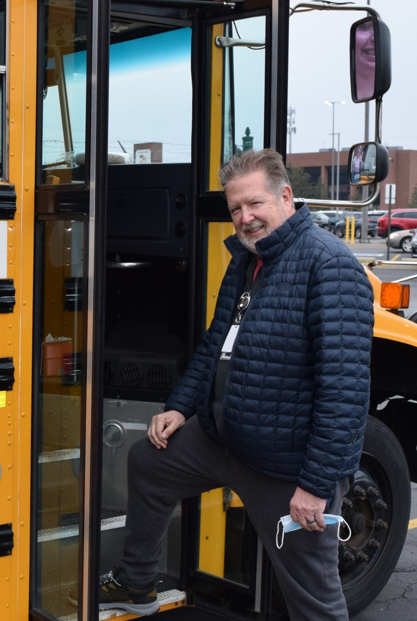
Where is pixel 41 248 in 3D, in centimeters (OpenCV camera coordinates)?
(-53, -19, 305)

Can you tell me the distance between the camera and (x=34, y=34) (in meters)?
2.96

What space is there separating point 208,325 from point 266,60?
99 centimetres

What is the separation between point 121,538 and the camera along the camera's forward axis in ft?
12.0

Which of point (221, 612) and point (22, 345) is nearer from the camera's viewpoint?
point (22, 345)

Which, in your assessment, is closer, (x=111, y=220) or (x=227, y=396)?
(x=227, y=396)

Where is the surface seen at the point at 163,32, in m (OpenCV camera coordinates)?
(-0.17, -1.05, 3.67)

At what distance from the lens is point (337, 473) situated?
8.92ft

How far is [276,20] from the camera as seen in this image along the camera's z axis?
10.8 ft

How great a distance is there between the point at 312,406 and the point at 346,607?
0.72 metres

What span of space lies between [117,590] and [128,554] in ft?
0.44

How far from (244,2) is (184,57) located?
35cm

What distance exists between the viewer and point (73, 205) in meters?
2.89

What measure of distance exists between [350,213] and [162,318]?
43.5 m

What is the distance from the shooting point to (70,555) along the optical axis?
3.04 m

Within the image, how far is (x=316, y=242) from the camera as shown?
2.85 metres

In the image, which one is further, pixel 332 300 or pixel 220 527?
pixel 220 527

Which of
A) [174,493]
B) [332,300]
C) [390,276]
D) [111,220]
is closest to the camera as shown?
[332,300]

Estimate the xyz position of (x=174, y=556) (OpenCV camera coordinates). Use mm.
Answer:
(-133, 972, 3760)

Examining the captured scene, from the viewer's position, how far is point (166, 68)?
367cm

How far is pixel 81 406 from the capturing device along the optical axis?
2935mm

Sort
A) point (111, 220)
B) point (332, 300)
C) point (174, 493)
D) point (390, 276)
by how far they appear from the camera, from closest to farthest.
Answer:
point (332, 300) → point (174, 493) → point (111, 220) → point (390, 276)

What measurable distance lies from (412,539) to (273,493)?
8.15 ft
